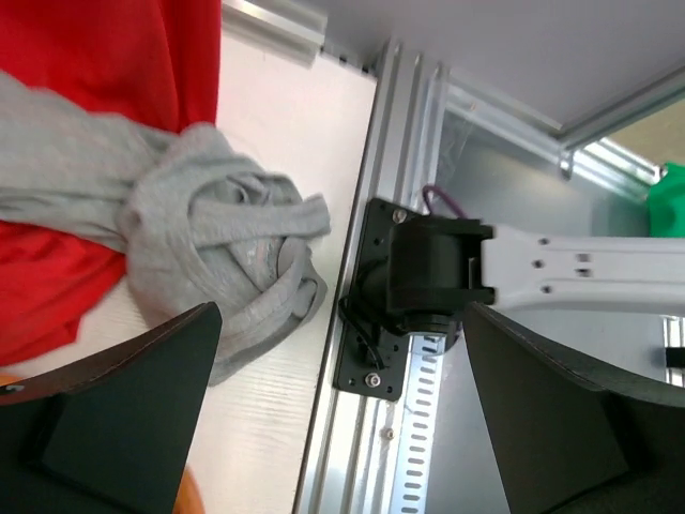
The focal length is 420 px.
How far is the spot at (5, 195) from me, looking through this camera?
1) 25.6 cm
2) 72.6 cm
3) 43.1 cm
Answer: 1
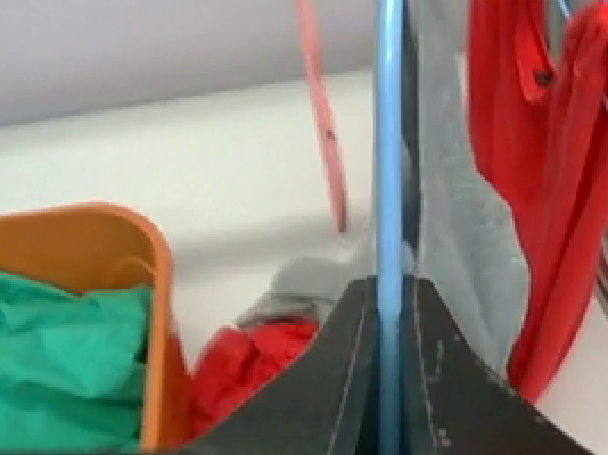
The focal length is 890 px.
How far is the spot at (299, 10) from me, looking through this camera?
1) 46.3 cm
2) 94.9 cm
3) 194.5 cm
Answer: 2
